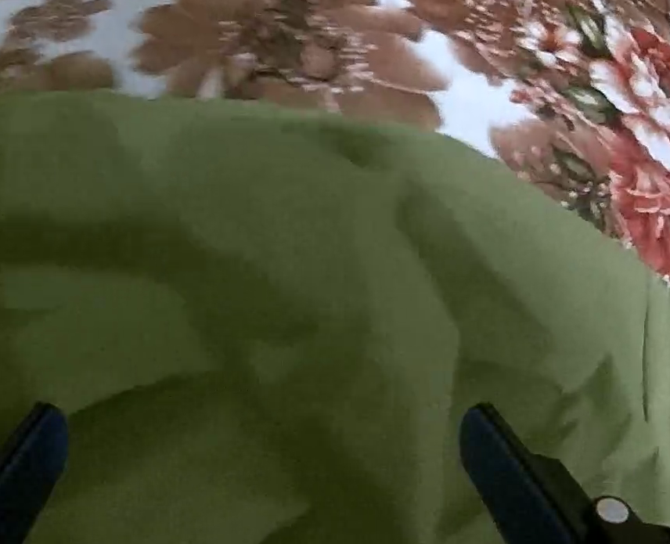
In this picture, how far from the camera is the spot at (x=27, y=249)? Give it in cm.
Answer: about 16.5 centimetres
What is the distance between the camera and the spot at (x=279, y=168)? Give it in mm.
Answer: about 183 millimetres
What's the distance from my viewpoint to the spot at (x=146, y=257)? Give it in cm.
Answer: about 17.2 centimetres
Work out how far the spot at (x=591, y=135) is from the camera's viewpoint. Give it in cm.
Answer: about 31.6 centimetres
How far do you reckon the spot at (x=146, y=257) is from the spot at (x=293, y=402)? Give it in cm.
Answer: about 7.7 centimetres
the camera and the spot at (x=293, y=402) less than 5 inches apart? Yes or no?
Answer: no
